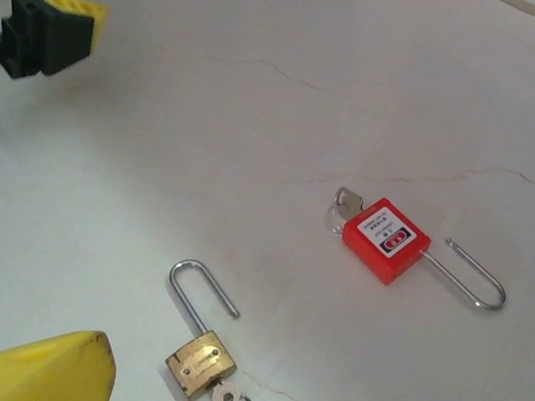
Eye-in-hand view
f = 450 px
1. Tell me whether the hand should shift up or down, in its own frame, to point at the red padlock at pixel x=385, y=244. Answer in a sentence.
In gripper coordinates, the vertical direction toward the red padlock at pixel x=385, y=244 is down.
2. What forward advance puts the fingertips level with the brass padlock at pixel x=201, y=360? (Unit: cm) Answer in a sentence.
The along-axis distance from the fingertips to the brass padlock at pixel x=201, y=360 works out to 11 cm.
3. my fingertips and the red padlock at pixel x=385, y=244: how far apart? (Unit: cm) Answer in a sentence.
Measured at the fingertips, my distance to the red padlock at pixel x=385, y=244 is 20 cm.
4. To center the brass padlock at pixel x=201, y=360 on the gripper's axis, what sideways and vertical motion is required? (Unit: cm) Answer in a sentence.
Before approaching the brass padlock at pixel x=201, y=360, the arm must first move 7 cm left and 12 cm down.
